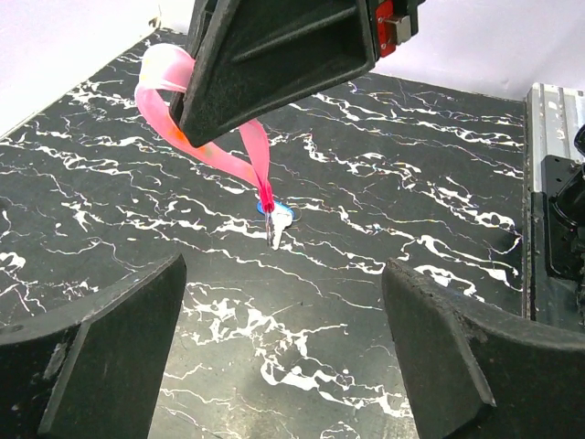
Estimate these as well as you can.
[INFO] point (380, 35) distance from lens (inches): 5
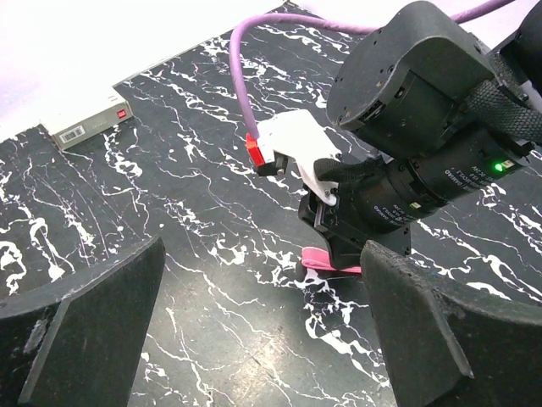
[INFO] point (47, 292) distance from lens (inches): 3
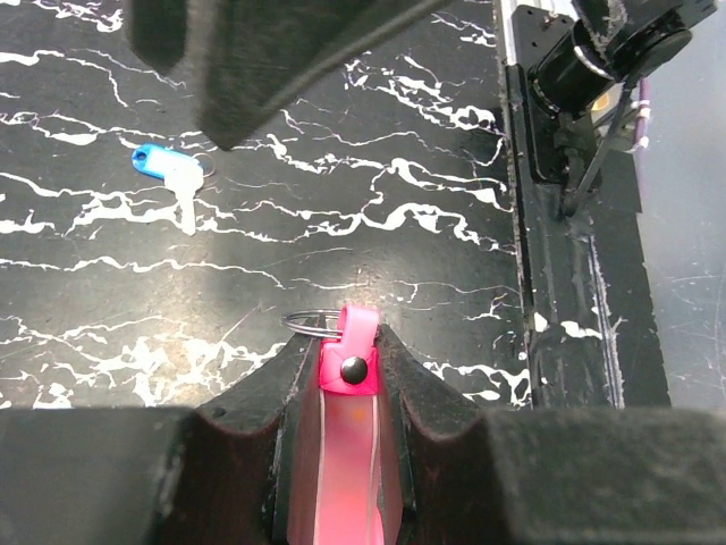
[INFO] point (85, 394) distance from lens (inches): 10
